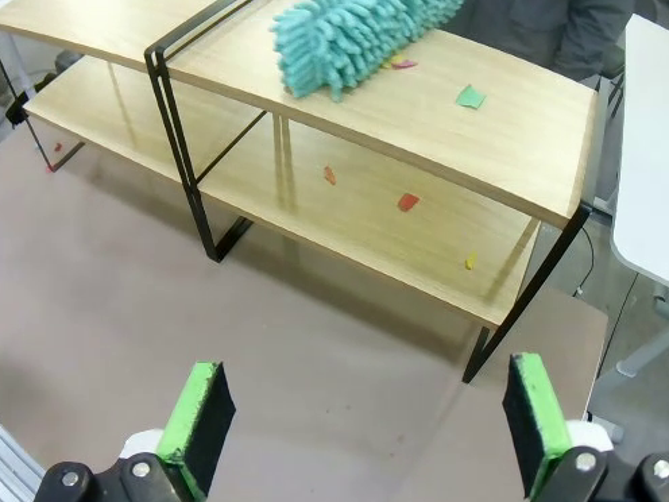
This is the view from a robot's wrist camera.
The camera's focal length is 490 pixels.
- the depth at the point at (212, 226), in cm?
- Its depth is about 75.4 cm.
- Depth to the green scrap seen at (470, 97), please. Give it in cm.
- I'd estimate 41.5 cm.
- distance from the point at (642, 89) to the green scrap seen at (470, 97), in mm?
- It comes to 971 mm.
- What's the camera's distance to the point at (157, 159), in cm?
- It's roughly 61.3 cm from the lens.
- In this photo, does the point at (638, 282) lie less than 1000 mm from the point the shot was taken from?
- no
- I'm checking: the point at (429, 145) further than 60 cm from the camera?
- no
